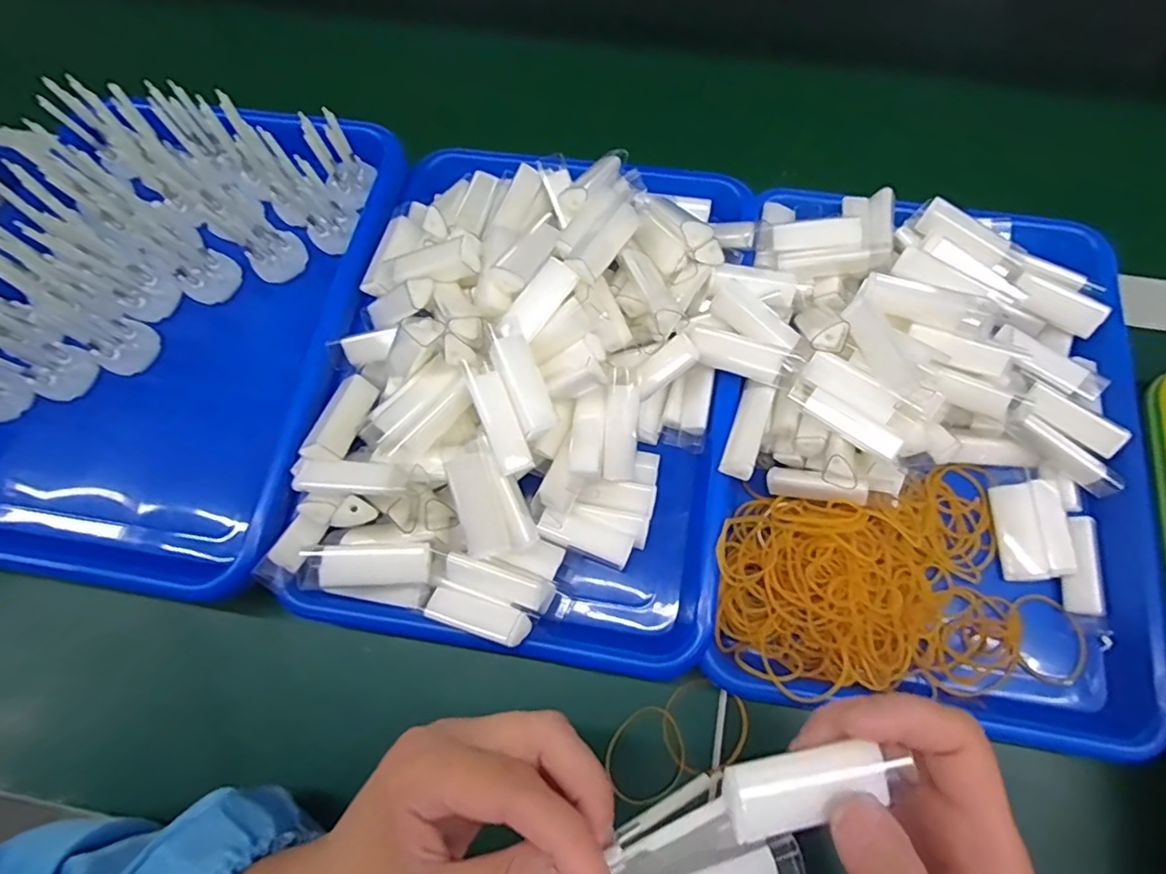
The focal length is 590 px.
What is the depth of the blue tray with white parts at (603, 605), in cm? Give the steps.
Opposite edges: (537, 157), (453, 645)
Physical span: about 29.7 cm
Span in the image = sqrt((537 - 453)^2 + (645 - 157)^2) = 495 px
Distance = focal length * physical span / span in the image = 590 * 29.7 / 495 = 35.4 cm
